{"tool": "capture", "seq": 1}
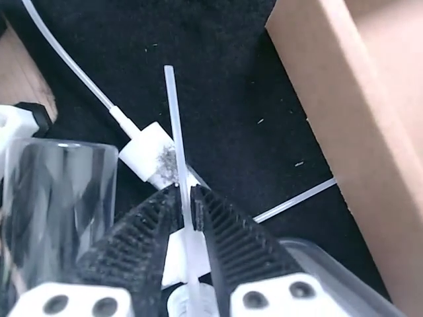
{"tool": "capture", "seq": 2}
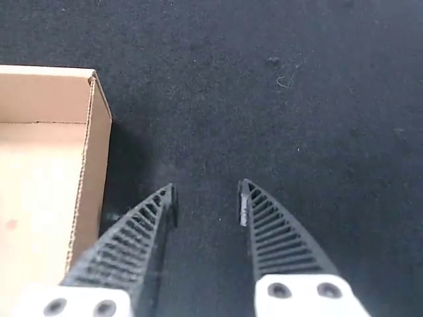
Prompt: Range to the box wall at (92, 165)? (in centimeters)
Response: Around 16.3 centimeters.

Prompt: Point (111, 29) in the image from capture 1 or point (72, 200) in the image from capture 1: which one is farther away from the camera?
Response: Point (111, 29) in the image from capture 1.

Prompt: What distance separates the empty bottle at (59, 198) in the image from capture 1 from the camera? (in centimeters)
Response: Around 11.9 centimeters.

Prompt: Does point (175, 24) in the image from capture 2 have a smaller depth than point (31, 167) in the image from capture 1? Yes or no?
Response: No.

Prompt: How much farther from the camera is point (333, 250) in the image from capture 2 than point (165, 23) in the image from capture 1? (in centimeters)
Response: 4.0 centimeters.

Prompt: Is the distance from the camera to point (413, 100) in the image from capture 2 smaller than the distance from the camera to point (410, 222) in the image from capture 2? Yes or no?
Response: No.

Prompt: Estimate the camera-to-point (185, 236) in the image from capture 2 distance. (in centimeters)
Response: Around 18.7 centimeters.

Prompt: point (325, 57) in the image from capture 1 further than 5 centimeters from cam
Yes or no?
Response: Yes.

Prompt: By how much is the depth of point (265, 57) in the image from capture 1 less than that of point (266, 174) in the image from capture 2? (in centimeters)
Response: 5.8 centimeters.

